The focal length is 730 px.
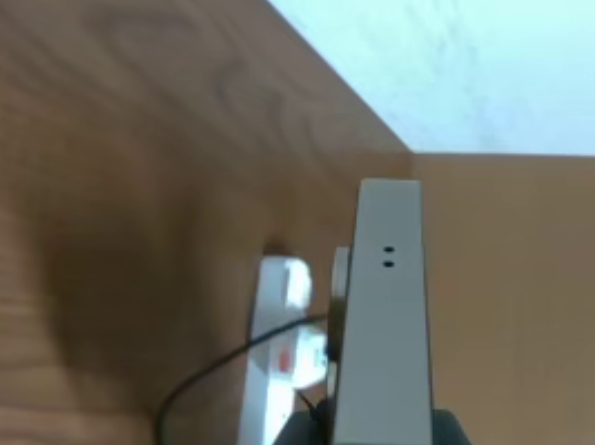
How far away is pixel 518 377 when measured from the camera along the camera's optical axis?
0.930 m

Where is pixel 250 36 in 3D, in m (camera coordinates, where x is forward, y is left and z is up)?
(0.589, 0.037, 0.151)

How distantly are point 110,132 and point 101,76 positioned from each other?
1.31 inches

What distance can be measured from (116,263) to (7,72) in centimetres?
13.7

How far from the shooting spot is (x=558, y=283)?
3.063 ft

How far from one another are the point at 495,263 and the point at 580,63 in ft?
1.223

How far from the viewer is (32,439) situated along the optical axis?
1.311ft

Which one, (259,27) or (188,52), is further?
(259,27)

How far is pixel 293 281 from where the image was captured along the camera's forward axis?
630 millimetres

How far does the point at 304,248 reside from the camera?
2.364 feet

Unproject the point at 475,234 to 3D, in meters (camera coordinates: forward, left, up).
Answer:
(0.995, -0.250, -0.017)

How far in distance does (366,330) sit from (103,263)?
0.367 meters

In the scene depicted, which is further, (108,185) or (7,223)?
(108,185)

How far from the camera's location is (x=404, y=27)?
639mm

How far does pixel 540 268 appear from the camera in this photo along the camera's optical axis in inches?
37.31

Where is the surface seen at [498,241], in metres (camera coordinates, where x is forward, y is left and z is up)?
(0.979, -0.277, -0.026)

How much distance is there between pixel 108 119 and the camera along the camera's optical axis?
0.436 meters

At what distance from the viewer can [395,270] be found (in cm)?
10.8

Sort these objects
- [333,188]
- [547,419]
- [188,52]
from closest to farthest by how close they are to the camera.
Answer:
[188,52] < [333,188] < [547,419]

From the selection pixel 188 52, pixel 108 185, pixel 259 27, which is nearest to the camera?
pixel 108 185

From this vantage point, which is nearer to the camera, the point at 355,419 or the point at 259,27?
the point at 355,419

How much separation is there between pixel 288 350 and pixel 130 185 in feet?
0.685

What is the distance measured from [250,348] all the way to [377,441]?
0.538 m
